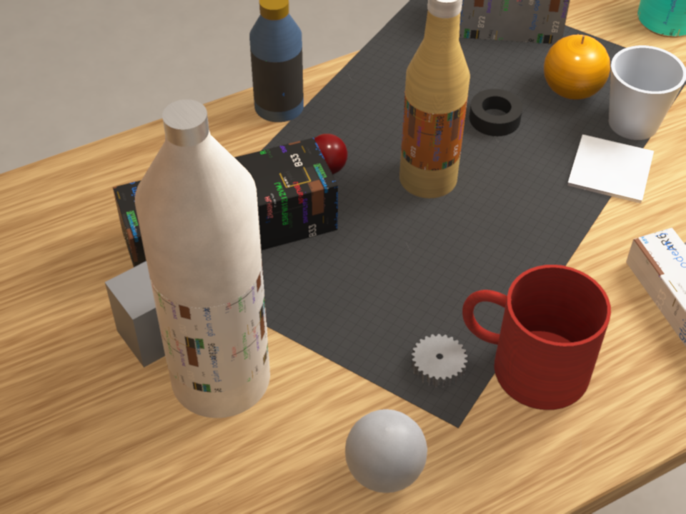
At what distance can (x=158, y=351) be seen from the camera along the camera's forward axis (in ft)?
3.181

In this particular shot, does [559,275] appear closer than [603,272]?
Yes

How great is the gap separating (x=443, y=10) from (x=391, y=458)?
1.282 ft

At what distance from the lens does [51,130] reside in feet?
7.705

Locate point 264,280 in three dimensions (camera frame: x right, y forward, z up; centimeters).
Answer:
(-7.5, 103.8, -2.2)

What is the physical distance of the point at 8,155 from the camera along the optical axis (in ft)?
7.533

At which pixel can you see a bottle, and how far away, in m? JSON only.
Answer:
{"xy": [276, 63], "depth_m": 1.120}

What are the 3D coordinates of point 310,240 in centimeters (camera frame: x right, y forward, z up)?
(-3.2, 107.1, 1.6)

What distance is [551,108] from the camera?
3.940ft

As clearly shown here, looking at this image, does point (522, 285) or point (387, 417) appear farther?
point (522, 285)

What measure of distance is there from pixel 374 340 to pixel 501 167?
10.41 inches

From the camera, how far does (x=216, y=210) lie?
2.490 feet

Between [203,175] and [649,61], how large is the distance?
0.611 m

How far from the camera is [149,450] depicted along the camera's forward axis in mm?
918

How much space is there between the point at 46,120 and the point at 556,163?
1515 mm

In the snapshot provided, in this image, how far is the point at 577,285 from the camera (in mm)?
934

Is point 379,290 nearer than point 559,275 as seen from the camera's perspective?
No

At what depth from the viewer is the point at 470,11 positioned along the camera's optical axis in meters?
1.250
